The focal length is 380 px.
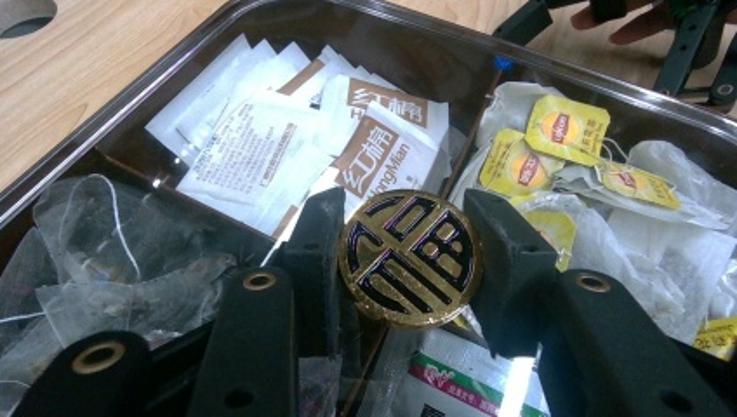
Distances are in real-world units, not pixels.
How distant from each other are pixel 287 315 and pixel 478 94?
6.43 inches

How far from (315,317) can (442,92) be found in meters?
0.16

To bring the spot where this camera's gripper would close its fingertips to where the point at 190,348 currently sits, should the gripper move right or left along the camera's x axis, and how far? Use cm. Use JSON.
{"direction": "left", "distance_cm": 4.1}

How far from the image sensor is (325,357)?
8.3cm

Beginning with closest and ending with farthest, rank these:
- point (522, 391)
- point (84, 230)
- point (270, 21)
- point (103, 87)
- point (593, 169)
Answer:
point (522, 391) → point (84, 230) → point (593, 169) → point (270, 21) → point (103, 87)

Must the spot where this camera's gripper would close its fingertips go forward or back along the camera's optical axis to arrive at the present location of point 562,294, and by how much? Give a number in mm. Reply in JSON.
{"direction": "back", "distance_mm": 43}

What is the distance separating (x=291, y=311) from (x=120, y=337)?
0.03 metres

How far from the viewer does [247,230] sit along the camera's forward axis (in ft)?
0.42

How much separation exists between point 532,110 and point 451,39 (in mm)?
50

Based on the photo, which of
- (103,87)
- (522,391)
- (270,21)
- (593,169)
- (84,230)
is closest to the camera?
(522,391)

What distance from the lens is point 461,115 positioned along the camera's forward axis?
204 millimetres

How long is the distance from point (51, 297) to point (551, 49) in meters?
0.30

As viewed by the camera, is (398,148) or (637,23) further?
(637,23)

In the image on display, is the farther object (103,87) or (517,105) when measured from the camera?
(103,87)

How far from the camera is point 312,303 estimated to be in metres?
0.08

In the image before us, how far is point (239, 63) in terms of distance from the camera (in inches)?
7.38

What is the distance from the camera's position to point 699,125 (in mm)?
153

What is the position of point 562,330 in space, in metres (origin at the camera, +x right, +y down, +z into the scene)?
(0.035, 0.022, 0.067)

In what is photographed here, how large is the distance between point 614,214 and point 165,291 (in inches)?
6.61

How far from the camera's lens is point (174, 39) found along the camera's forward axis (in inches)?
10.03

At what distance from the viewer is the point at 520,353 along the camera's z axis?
8.1 centimetres

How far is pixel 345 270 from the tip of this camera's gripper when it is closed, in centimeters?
2.9

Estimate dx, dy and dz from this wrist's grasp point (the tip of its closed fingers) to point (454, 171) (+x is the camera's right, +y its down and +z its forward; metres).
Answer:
(0.026, -0.023, 0.042)

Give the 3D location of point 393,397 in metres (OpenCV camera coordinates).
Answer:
(0.008, 0.057, 0.114)

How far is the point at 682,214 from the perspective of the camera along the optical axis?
0.466 feet

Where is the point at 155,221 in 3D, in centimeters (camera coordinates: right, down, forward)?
(-7.7, 0.5, 13.6)

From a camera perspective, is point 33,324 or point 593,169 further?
point 593,169
